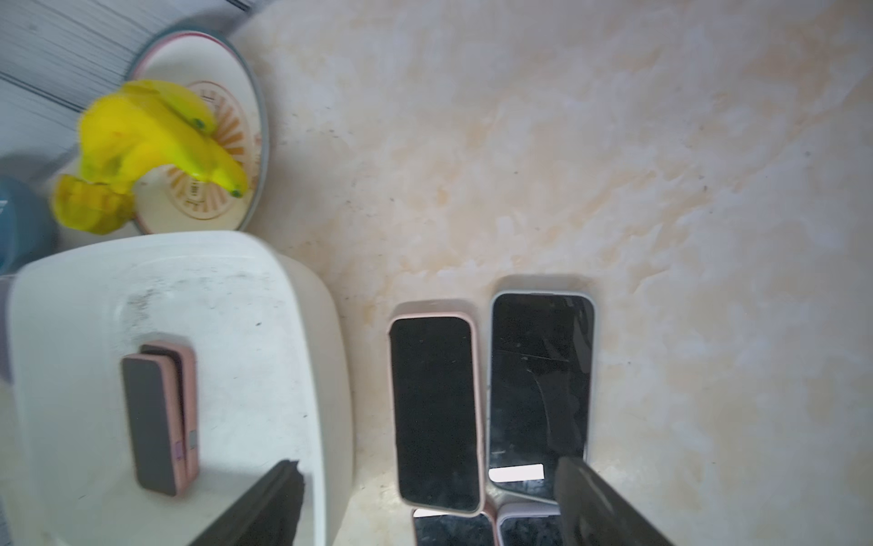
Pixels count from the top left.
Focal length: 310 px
Input: How far is the pink-cased phone at pixel (438,313) from my fingertips?
Output: About 157 millimetres
